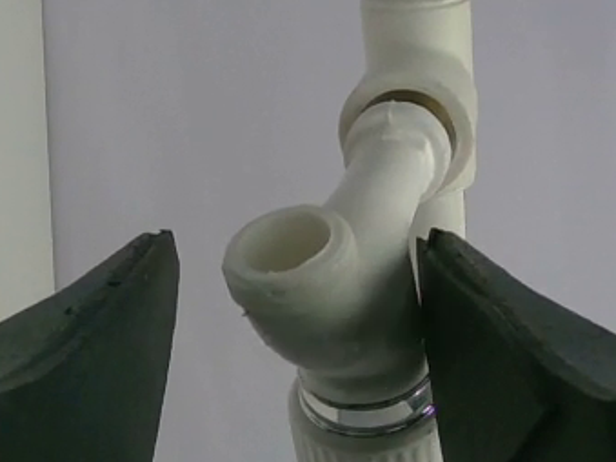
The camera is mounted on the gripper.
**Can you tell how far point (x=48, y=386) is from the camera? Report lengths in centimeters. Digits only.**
7.6

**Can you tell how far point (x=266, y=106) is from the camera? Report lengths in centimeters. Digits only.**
68.6

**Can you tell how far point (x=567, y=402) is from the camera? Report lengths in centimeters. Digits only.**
7.0

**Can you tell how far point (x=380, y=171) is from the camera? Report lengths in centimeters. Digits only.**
16.0

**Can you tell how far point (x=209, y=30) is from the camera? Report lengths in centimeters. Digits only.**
69.0

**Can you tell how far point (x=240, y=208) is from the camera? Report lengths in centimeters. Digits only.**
69.7

